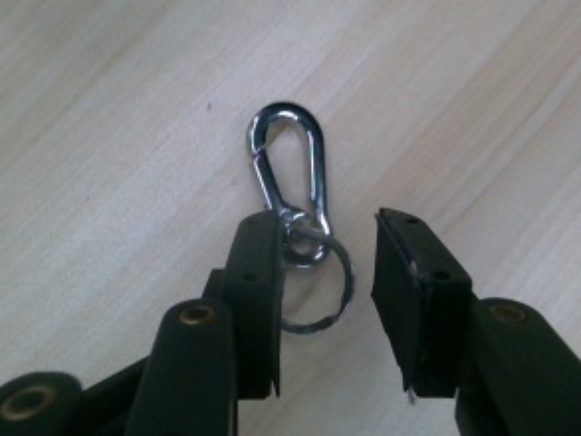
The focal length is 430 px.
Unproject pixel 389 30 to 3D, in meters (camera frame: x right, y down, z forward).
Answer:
(0.031, -0.060, 0.136)

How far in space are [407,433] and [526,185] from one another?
3.41 inches

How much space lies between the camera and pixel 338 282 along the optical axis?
0.13 meters

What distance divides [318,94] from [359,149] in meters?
0.02

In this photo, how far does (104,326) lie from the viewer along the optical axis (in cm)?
12.4

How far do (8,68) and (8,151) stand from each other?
0.03 meters

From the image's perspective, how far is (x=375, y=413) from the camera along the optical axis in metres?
0.13

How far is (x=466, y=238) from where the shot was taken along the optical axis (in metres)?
0.14

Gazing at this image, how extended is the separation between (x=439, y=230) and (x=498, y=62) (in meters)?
0.06

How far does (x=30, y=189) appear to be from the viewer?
123mm

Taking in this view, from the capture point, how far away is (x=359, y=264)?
0.433 ft

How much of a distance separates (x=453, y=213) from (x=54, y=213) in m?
0.12

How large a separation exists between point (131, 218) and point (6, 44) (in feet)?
0.21

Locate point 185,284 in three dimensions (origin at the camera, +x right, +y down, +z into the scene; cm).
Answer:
(-3.1, 2.0, 12.7)

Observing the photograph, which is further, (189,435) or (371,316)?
(371,316)

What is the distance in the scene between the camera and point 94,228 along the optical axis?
125mm

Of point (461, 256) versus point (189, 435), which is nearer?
point (189, 435)

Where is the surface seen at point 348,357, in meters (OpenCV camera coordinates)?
(0.017, 0.042, 0.131)

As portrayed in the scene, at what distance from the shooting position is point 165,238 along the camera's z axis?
12.7 centimetres

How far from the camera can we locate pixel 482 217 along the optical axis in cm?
13.7

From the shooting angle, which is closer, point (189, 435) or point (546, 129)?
point (189, 435)
